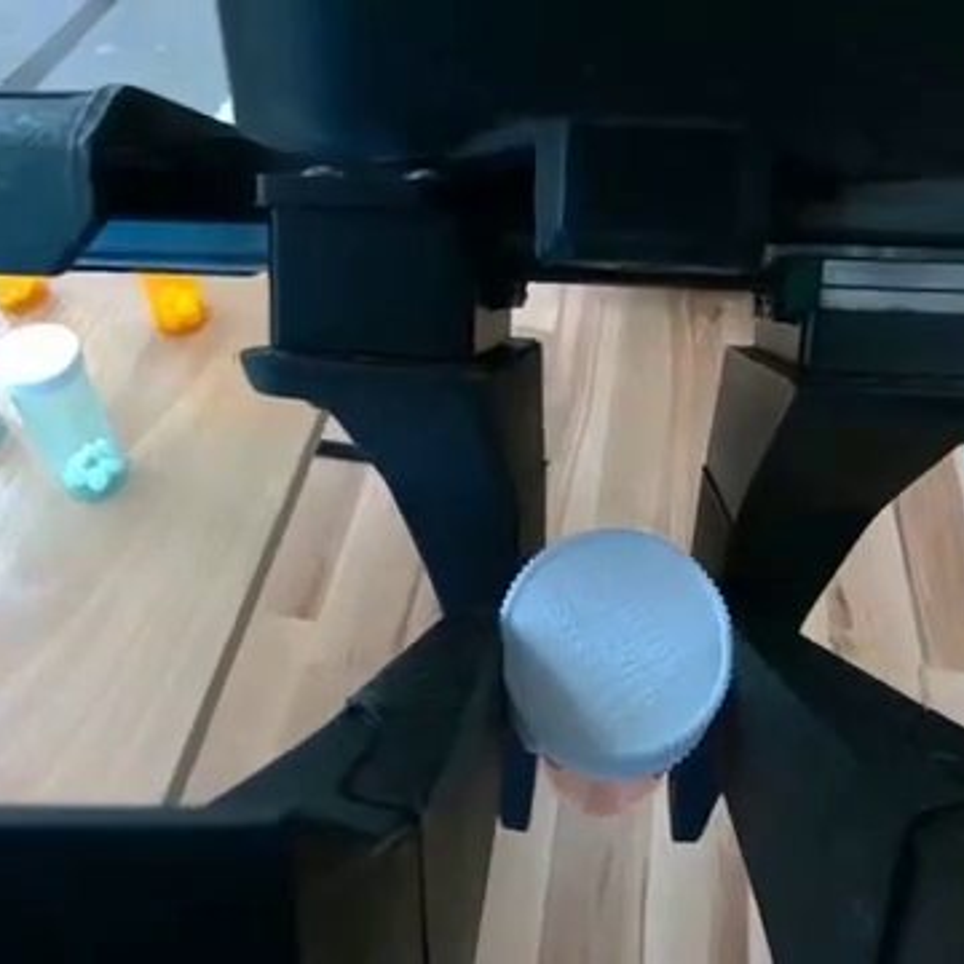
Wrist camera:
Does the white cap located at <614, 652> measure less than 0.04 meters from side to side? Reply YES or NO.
YES
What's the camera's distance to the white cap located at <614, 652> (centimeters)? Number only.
9
